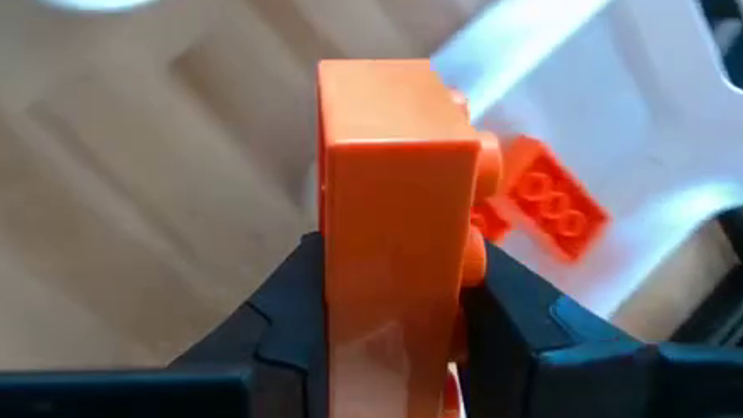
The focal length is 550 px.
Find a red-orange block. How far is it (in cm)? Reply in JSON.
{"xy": [561, 212], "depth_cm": 26.6}
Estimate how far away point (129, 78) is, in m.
0.215
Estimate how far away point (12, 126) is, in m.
0.205
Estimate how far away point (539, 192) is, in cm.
26.1
